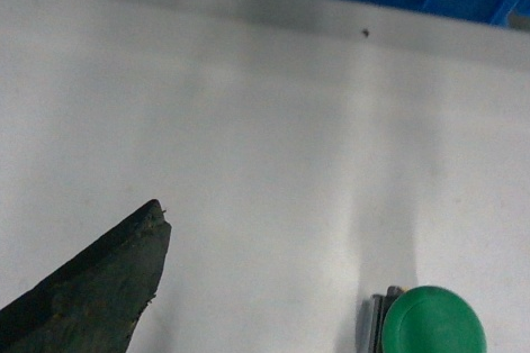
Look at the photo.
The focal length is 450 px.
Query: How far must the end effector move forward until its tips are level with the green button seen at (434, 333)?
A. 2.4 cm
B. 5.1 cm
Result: A.
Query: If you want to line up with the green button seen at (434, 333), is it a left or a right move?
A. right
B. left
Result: A.
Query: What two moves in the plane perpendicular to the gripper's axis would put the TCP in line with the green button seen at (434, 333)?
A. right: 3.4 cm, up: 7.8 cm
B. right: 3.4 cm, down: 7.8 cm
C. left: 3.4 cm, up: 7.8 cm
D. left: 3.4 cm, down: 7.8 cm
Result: B.
